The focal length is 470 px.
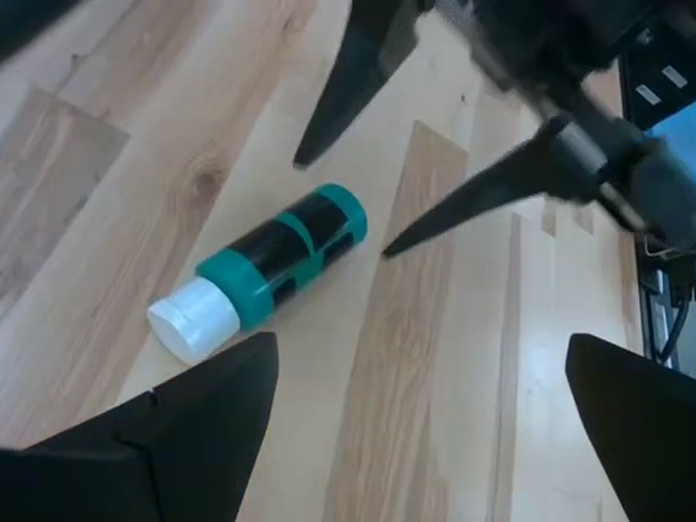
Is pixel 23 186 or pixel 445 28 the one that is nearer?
pixel 23 186

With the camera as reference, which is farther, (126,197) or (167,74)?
(167,74)

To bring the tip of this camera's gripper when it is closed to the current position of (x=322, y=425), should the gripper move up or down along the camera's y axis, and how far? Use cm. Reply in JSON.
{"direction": "down", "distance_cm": 5.2}

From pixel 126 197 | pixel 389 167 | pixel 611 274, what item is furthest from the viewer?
pixel 611 274

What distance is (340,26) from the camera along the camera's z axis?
1.025 feet

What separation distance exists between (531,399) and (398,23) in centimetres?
21.5

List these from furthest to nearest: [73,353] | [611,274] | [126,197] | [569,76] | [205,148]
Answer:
[611,274] → [205,148] → [126,197] → [73,353] → [569,76]

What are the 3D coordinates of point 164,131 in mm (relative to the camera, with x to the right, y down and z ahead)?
(-85, -60, 227)

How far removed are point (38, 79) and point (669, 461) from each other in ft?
0.832

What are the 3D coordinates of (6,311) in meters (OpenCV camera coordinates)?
(-0.118, 0.017, 0.173)

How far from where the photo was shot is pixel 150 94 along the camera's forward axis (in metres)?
0.230

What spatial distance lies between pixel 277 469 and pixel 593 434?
0.451 ft

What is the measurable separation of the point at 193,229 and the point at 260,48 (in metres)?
0.123

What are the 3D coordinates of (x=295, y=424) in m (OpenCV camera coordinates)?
(-0.022, 0.070, 0.203)

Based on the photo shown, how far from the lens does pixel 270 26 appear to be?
0.282 metres

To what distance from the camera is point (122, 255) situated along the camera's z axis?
0.198 m

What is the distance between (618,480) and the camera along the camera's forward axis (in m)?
0.084

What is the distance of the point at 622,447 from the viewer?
8.2 cm

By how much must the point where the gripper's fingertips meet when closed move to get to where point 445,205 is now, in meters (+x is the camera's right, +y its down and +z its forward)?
(0.017, -0.041, 0.068)

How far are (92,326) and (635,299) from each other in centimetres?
37.0

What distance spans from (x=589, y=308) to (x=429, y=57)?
0.219m

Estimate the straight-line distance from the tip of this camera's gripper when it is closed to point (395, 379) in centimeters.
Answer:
13.0

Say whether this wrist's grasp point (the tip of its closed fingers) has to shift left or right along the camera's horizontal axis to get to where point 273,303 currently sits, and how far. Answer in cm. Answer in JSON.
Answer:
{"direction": "left", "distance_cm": 5.0}

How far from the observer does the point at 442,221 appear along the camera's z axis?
0.178 meters

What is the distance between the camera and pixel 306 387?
21.1cm

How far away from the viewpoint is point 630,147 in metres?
0.146
